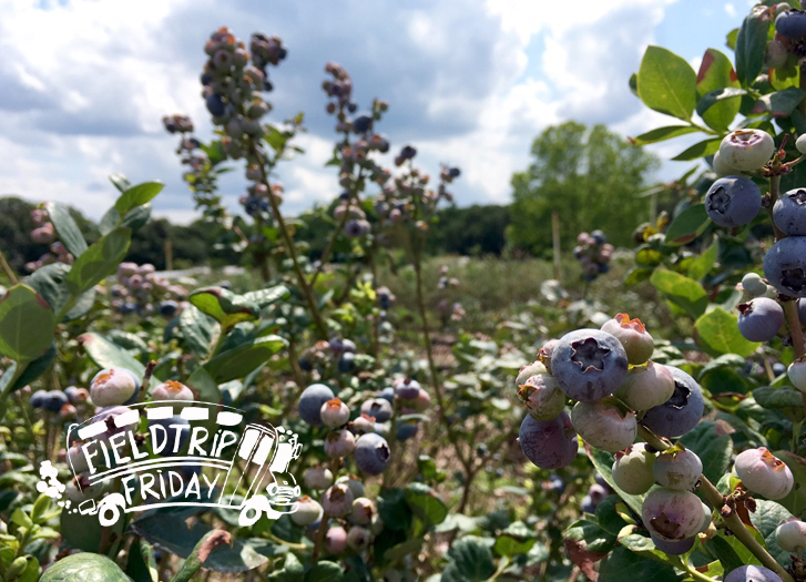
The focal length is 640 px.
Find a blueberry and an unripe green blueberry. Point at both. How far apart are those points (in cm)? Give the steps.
Blueberry: at (589, 364), depth ≈ 13.7 cm
Unripe green blueberry: at (604, 425), depth ≈ 13.6 cm
Difference across the image ≈ 1.3 cm
Depth difference = 13.7 − 13.6 = 0.1 cm
Distance = √(difference across the image² + depth difference²) = √(1.3² + 0.1²) = 1.3 cm
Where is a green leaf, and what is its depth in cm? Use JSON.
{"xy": [189, 540], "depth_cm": 19.8}
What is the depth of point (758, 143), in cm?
17.9
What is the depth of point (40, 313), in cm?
21.5
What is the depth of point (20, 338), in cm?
21.6
